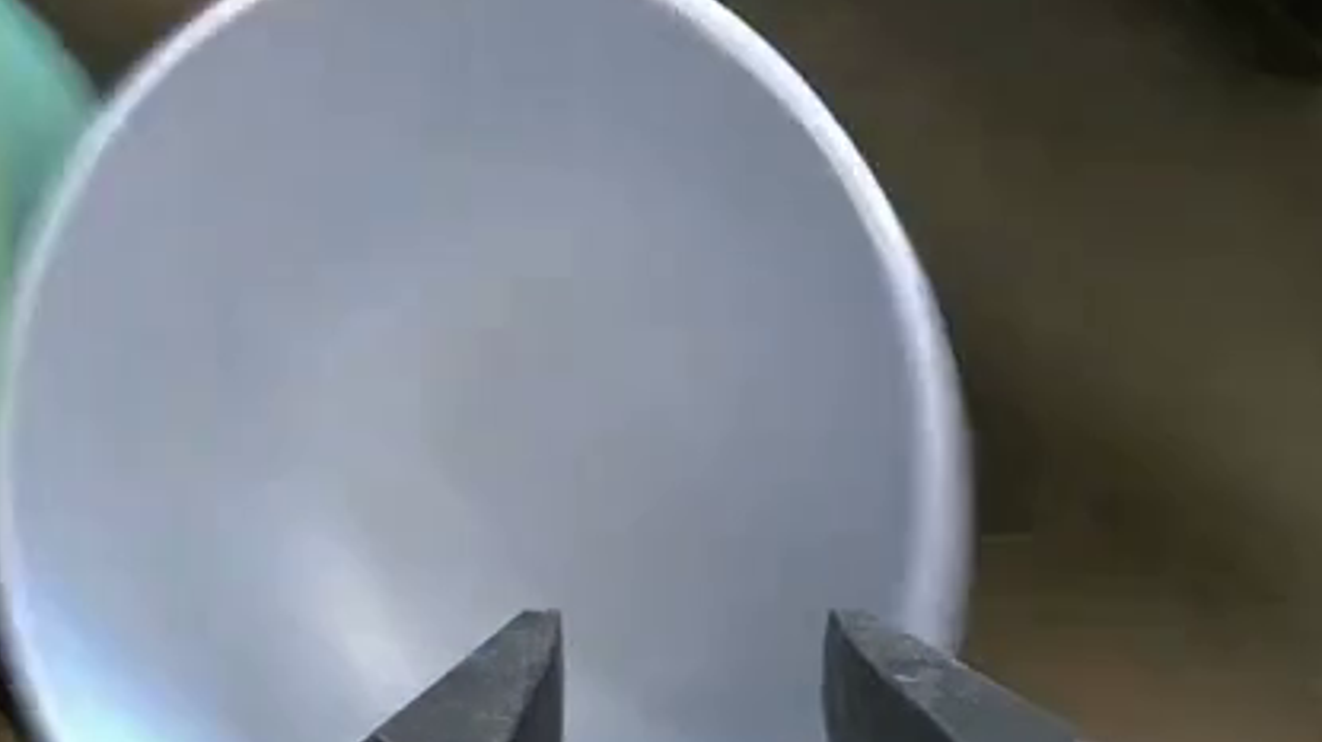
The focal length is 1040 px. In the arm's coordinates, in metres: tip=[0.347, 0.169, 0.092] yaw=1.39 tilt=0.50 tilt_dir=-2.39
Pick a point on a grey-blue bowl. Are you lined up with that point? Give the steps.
Grey-blue bowl: pixel (469, 399)
Going straight down, the gripper lands at: (845, 578)
Offset right in the picture: about -0.076 m
Offset up in the picture: about 0.030 m
Picture right, in the arm's axes = (cos(yaw), sin(yaw)) = (cos(1.39), sin(1.39)) = (0.180, 0.984)
Picture up, in the arm's axes = (-sin(yaw), cos(yaw)) = (-0.984, 0.180)
Move = offset right * picture right + offset up * picture up = -0.076 * (0.180, 0.984) + 0.030 * (-0.984, 0.180) = (-0.043, -0.069) m
New position = tip + move = (0.347, 0.169) + (-0.043, -0.069) = (0.304, 0.100) m
Length of the move = sqrt((-0.043)^2 + (-0.069)^2) = 0.081 m
Lined up (within 0.02 m)? 0.081 >= 0.02, so no
